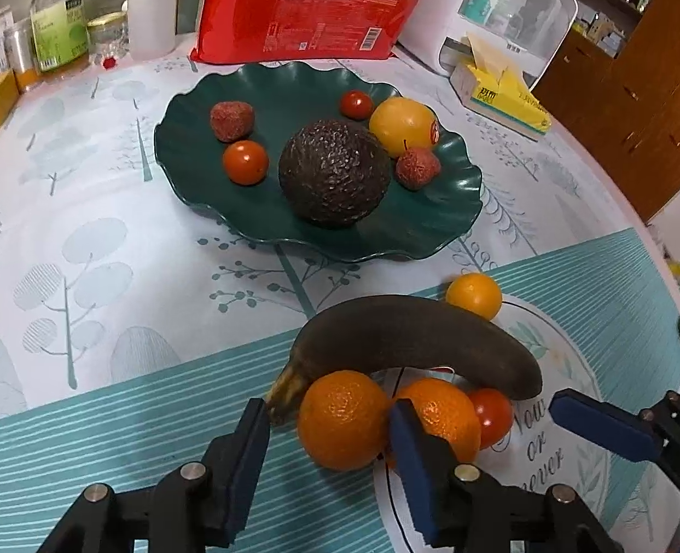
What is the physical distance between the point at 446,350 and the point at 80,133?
0.33m

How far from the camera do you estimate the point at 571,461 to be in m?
0.16

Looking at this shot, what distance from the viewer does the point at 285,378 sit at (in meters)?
0.14

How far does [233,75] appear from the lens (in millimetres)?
254

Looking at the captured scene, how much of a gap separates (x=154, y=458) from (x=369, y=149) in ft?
0.59

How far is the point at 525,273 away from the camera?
0.24 meters

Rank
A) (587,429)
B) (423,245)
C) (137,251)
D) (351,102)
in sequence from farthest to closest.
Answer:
1. (351,102)
2. (423,245)
3. (137,251)
4. (587,429)

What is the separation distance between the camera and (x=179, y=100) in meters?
0.21

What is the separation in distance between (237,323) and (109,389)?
72mm

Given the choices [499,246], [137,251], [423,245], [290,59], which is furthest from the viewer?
[290,59]

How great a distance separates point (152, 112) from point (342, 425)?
292 millimetres

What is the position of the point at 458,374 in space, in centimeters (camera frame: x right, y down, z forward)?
(5.9, 4.7, 15.5)

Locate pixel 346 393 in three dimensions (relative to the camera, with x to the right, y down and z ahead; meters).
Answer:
(0.003, 0.042, 0.116)

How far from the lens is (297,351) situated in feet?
0.46

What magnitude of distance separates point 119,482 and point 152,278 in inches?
4.07

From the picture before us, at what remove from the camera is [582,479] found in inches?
6.08

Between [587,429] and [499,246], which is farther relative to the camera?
[499,246]

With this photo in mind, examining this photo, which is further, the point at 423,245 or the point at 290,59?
the point at 290,59

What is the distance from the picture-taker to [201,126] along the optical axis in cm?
21.8

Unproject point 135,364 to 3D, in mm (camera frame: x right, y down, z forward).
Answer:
(-96, 38, 132)

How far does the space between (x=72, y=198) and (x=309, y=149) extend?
6.54 inches

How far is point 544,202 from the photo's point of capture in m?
0.32

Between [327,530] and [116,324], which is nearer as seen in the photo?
[327,530]
